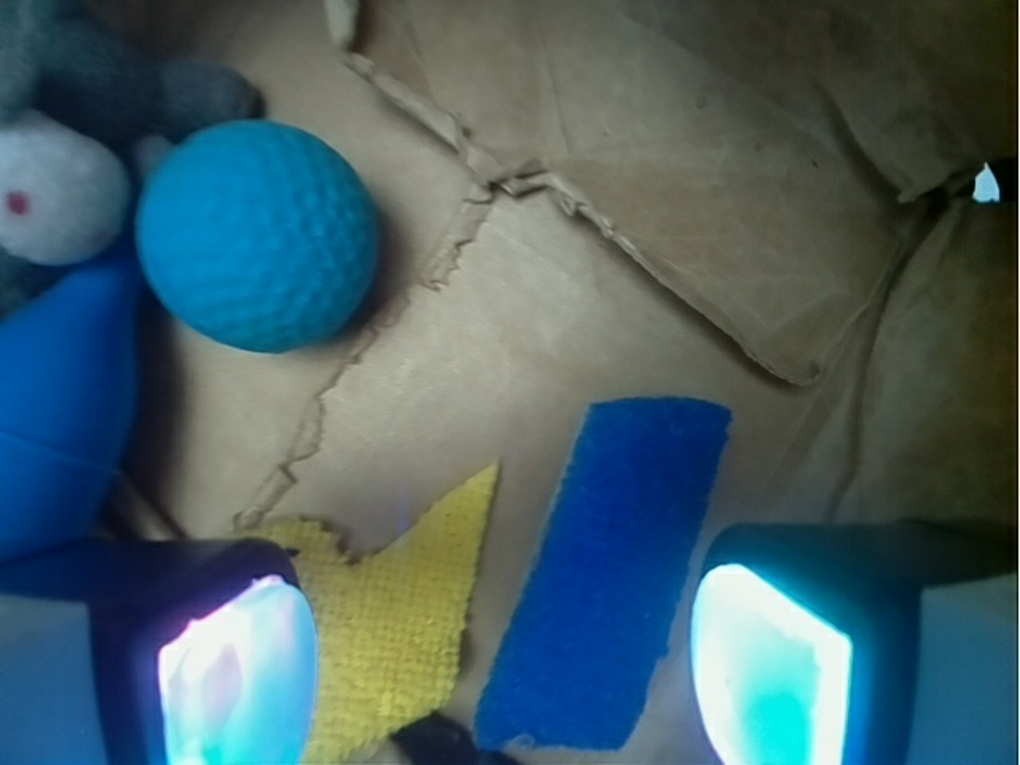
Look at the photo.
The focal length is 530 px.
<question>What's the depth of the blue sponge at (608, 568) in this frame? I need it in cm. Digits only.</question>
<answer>9.2</answer>
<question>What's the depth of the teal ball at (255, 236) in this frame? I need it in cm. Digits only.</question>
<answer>7.9</answer>
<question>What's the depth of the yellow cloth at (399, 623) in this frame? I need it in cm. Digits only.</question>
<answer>10.5</answer>
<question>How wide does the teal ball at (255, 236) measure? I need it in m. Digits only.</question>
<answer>0.041</answer>
